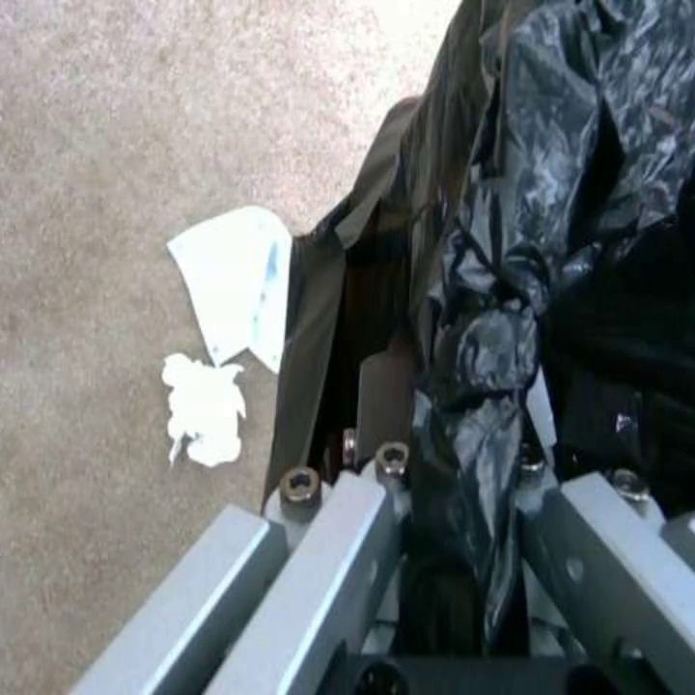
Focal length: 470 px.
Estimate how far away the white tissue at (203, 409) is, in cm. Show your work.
True span ~ 5.6 cm
Edges: (171, 411), (244, 407)
Apparent span = sqrt((244 - 171)**2 + (411 - 407)**2) = 73 px
Depth = focal length * true span / apparent span = 470 * 5.6 / 73 = 36.1 cm
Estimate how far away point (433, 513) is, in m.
0.095
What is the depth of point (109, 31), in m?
0.380
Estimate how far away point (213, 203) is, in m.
0.415
